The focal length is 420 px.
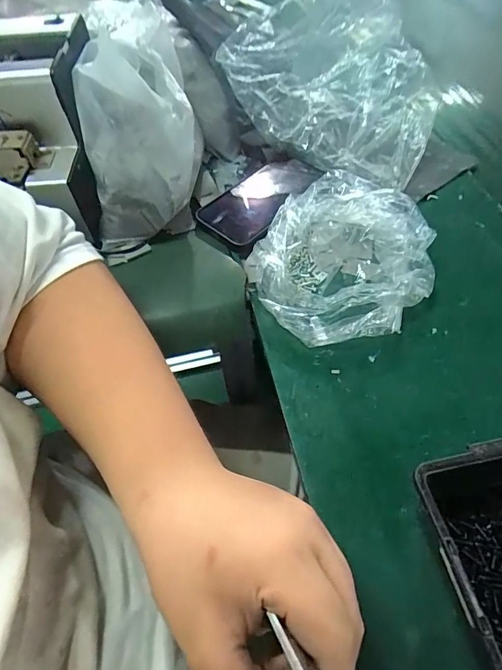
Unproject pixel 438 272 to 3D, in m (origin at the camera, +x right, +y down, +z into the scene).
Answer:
(0.173, -0.058, 0.386)

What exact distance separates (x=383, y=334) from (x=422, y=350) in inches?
1.37

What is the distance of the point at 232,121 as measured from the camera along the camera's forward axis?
481 mm

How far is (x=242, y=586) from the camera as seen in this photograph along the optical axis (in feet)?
0.557

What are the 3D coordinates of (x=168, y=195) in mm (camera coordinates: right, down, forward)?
(-80, -137, 402)

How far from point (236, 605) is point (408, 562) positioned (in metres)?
0.143

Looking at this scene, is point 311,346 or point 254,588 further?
point 311,346

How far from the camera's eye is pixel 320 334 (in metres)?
0.354

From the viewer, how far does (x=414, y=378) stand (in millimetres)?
340

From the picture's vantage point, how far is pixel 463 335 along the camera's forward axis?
1.181 ft

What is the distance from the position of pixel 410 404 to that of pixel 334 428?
6.4 cm

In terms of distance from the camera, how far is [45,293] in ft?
0.914

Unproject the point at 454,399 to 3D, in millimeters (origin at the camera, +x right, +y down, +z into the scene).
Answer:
(157, 49, 326)

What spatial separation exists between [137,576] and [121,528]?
0.118ft

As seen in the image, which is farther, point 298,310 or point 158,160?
point 158,160

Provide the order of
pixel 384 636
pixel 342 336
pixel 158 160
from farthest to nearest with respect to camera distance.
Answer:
pixel 158 160
pixel 342 336
pixel 384 636

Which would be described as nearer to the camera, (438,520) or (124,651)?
(438,520)

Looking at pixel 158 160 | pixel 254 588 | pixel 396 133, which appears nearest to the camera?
pixel 254 588

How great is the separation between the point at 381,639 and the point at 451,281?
28.7 cm

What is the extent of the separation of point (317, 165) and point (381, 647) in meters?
0.432

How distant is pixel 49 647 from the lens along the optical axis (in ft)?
0.702

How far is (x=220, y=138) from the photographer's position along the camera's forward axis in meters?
0.496

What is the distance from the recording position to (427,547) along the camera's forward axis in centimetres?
26.9
